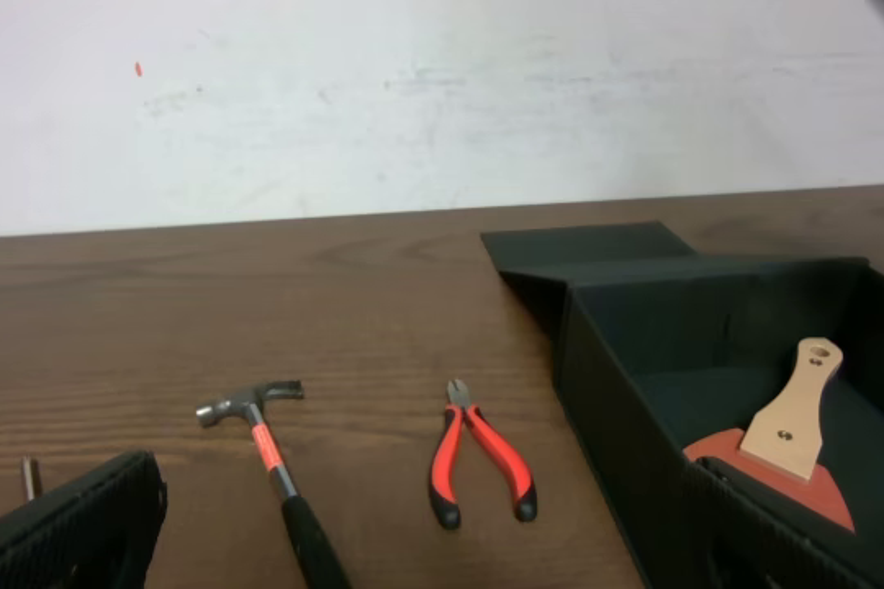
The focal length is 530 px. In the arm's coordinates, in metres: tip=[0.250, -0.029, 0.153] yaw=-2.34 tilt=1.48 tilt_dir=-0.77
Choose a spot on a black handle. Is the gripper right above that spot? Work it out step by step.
Black handle: at (318, 563)
Going straight down, the gripper lands: below the picture
Gap right in the picture: about -0.052 m
Gap up in the picture: about 0.084 m
Picture right, in the arm's axes = (cos(yaw), sin(yaw)) = (cos(-2.34), sin(-2.34)) = (-0.696, -0.718)
Picture up, in the arm's axes = (-sin(yaw), cos(yaw)) = (0.718, -0.696)
Move = gap right * picture right + gap up * picture up = -0.052 * (-0.696, -0.718) + 0.084 * (0.718, -0.696) = (0.097, -0.021) m
New position = tip + move = (0.250, -0.029) + (0.097, -0.021) = (0.347, -0.050) m
Distance to move = sqrt(0.097^2 + (-0.021)^2) = 0.099 m
Lined up (within 0.02 m)? 0.099 >= 0.02, so no
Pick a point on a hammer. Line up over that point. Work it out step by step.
Hammer: at (243, 406)
Going straight down, the gripper lands: below the picture
Gap right in the picture: about -0.118 m
Gap up in the picture: about 0.188 m
Picture right, in the arm's axes = (cos(yaw), sin(yaw)) = (cos(-2.34), sin(-2.34)) = (-0.696, -0.718)
Picture up, in the arm's axes = (-sin(yaw), cos(yaw)) = (0.718, -0.696)
Move = gap right * picture right + gap up * picture up = -0.118 * (-0.696, -0.718) + 0.188 * (0.718, -0.696) = (0.217, -0.046) m
New position = tip + move = (0.250, -0.029) + (0.217, -0.046) = (0.467, -0.075) m
Distance to move = sqrt(0.217^2 + (-0.046)^2) = 0.222 m
Already lined up (within 0.02 m)? 0.222 >= 0.02, so no
